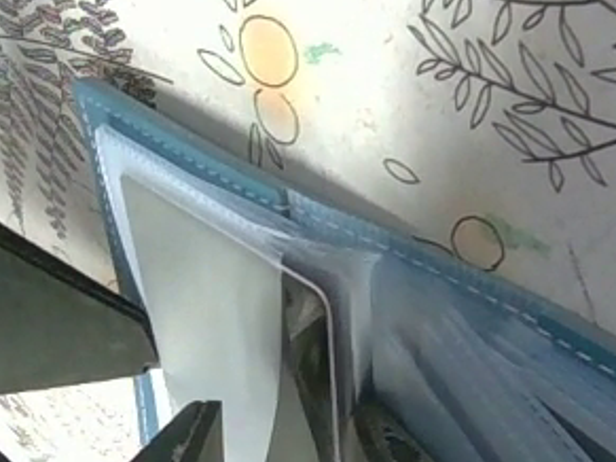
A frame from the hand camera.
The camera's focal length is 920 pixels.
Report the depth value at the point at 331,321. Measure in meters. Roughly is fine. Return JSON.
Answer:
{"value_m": 0.13}
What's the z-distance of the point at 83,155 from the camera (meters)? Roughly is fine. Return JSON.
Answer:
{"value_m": 0.20}
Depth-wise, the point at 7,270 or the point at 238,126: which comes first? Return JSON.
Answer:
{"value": "point at 238,126"}
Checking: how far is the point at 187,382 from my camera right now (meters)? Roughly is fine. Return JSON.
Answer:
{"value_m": 0.18}
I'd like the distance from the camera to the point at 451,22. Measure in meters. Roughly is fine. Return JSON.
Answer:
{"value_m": 0.11}
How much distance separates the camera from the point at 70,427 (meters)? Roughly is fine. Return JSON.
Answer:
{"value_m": 0.28}
